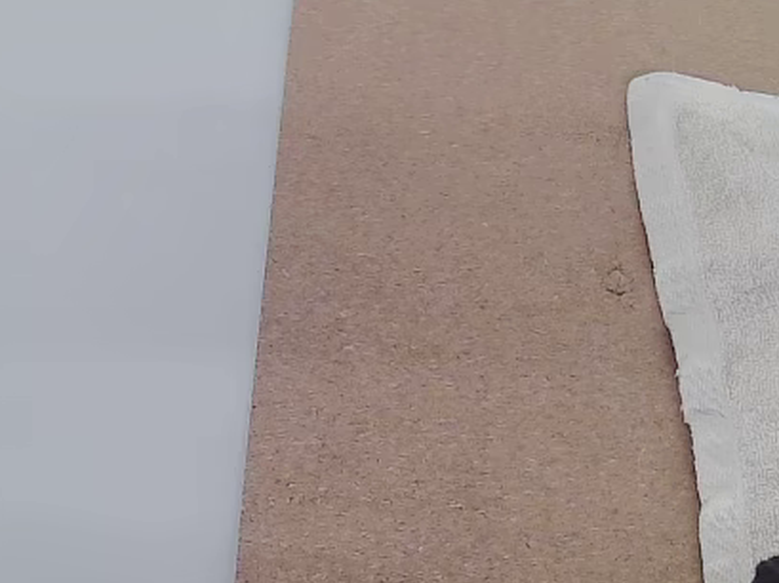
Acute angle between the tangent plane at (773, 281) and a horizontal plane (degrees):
1
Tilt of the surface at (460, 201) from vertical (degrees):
89
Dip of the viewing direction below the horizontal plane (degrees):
55
